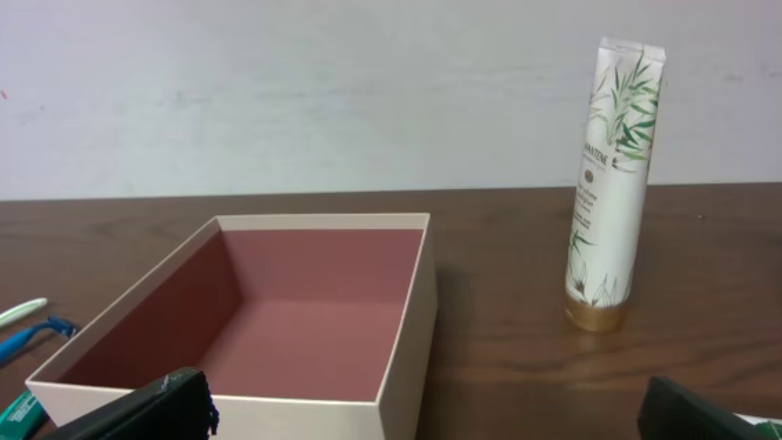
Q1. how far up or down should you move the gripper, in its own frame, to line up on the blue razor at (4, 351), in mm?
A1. 163 millimeters down

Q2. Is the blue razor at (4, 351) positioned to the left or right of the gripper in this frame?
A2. Left

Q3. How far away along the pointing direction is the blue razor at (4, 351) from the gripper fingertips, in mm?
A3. 227 millimeters

